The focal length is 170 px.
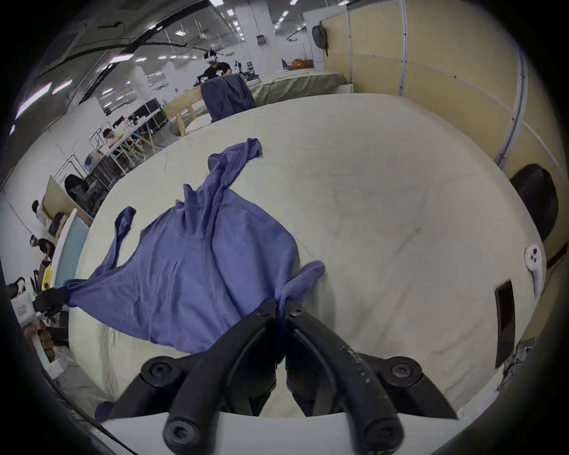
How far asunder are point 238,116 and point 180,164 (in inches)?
15.42

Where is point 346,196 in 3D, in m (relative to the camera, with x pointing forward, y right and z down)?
(0.281, 0.109, -0.055)

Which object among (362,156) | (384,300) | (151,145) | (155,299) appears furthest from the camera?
(151,145)

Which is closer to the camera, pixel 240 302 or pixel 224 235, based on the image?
pixel 240 302

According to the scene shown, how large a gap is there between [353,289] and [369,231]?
0.092m

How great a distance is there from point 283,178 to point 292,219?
10.9 cm

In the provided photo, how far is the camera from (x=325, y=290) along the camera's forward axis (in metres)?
0.205

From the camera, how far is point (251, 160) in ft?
1.328

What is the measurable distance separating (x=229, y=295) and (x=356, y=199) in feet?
0.824

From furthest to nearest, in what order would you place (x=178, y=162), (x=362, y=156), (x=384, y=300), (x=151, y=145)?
1. (x=151, y=145)
2. (x=178, y=162)
3. (x=362, y=156)
4. (x=384, y=300)

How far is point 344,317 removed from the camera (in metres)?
0.180

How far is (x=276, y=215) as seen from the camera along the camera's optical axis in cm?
28.7

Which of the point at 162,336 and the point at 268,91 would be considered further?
the point at 268,91

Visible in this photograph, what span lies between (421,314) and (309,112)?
68.2 centimetres

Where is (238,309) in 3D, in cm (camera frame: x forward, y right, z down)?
(18.8, -5.7, 10.0)

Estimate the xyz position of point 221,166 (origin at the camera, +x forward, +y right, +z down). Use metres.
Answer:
(0.388, -0.161, -0.155)

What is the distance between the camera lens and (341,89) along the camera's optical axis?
1.359 m

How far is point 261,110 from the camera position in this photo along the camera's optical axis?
670 mm

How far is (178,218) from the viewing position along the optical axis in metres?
0.320

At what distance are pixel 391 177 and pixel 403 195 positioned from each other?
4.9 centimetres

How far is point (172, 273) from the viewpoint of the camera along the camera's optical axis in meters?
0.237

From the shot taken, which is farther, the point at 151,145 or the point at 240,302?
the point at 151,145

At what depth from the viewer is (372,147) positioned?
0.352 m
